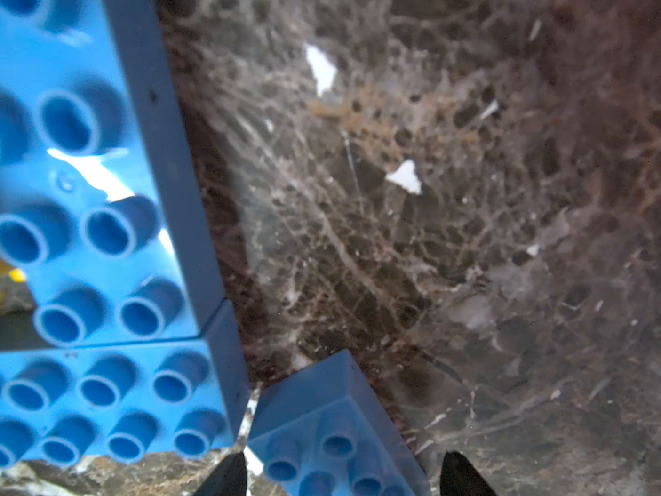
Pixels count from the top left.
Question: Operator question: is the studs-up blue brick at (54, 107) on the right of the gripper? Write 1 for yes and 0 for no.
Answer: 0

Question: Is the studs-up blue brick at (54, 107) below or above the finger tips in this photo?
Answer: above

